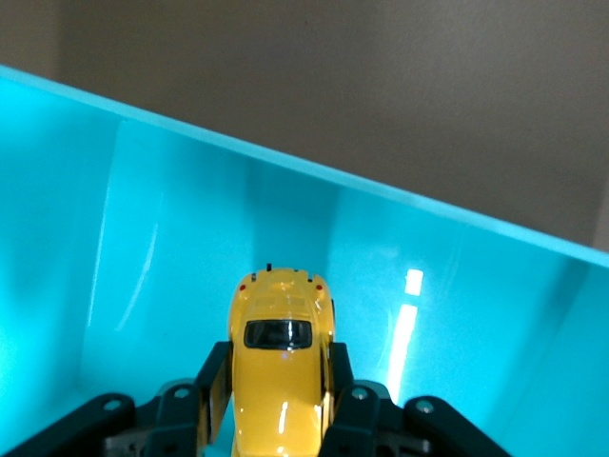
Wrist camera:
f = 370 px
> What's the range from the camera to pixel (x=505, y=214)? In cm, please. A rough figure will do. Just the number.
21
> Work out how far pixel (x=139, y=272) is from the camera's viewpoint. In cm, please. A rough figure will do. Just the number.
26
> Straight-line distance, the car at pixel (x=280, y=328) to pixel (x=429, y=259)? In cm, please. A rough figure will do. Just the number.
12
> The car at pixel (x=280, y=328) — depth? In cm, please. A rough figure will do. Just the number.
14
